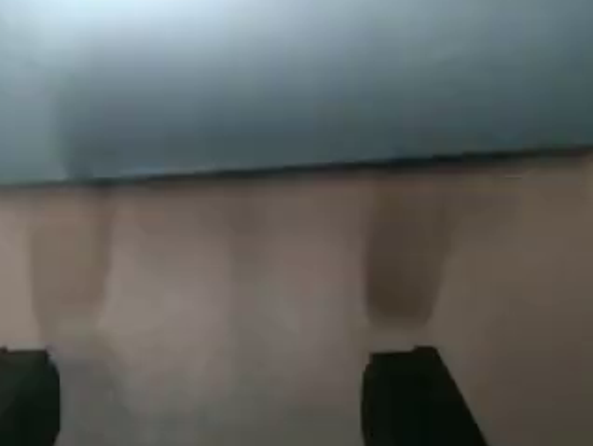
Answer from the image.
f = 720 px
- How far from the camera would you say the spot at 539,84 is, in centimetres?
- 16.0 cm
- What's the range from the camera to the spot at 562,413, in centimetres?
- 18.9 cm
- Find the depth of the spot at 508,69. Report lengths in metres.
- 0.159 m
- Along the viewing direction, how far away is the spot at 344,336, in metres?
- 0.182 m
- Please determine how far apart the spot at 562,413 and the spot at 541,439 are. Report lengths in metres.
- 0.009 m
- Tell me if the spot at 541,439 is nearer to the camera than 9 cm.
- No
